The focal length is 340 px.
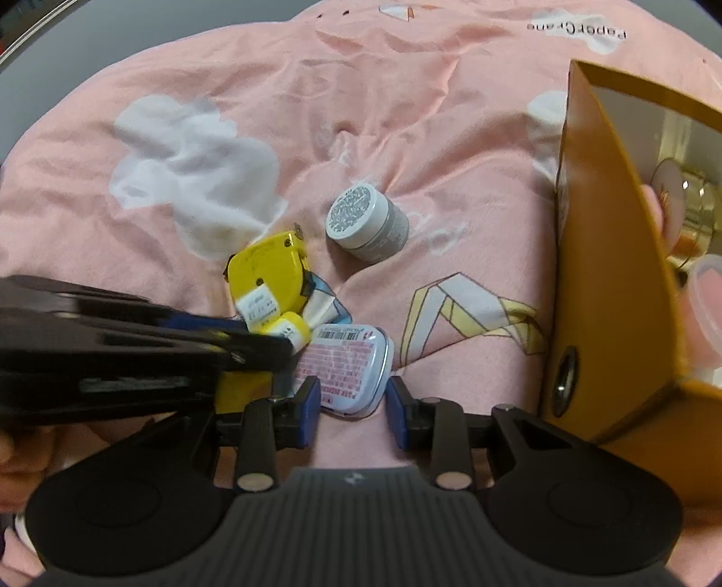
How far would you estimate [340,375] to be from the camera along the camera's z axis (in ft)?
0.52

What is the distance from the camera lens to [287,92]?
0.22m

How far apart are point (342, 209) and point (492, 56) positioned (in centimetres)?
22.9

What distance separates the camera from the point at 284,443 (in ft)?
0.29

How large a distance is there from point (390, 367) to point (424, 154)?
154mm

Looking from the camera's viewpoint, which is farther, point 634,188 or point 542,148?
point 542,148

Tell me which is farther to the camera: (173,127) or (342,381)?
(173,127)

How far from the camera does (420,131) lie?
0.23 meters

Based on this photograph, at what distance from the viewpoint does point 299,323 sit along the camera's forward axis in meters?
0.19

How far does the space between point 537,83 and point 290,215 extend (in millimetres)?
229

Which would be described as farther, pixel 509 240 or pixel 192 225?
pixel 192 225

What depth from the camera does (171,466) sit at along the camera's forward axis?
0.06m

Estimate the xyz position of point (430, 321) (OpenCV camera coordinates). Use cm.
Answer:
(3.6, 0.8, 16.3)

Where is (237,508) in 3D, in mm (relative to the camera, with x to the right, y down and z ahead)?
(-20, 35, 48)

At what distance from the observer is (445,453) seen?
0.07 meters

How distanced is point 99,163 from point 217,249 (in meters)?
0.11

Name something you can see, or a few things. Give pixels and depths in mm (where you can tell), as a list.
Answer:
- orange box (605, 270)
- yellow tape measure (266, 275): 198 mm
- pink blanket (406, 134): 237 mm

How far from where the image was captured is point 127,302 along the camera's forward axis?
14.1 cm
